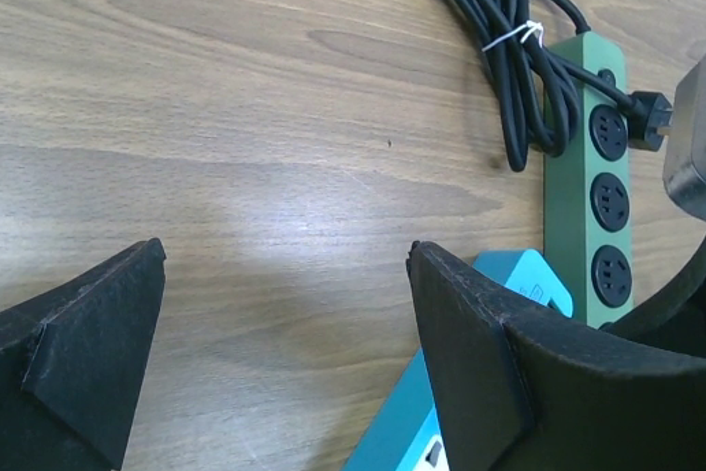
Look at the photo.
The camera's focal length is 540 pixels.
[request] Of two statements, 'the green power strip @ 587,229 is left of the centre' and 'the green power strip @ 587,229 is right of the centre', which is false, the second or the first?
[reply] The first
[request] If a pan meant to centre the green power strip @ 587,229 went the wrong way, which edge of the view would the green power strip @ 587,229 drift toward, left or right?
[reply] Right
